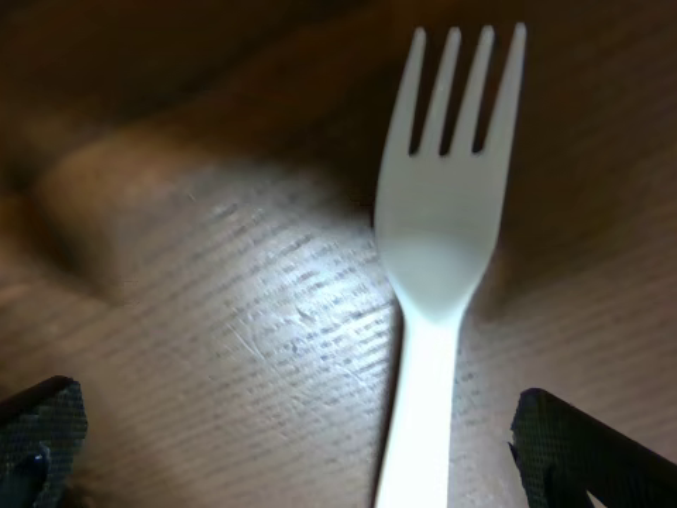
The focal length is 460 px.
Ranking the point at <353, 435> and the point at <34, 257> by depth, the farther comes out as the point at <353, 435>.
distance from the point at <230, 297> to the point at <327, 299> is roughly 2.4 centimetres
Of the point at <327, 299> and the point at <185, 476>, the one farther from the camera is the point at <185, 476>.
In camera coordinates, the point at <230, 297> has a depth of 11.0 centimetres.
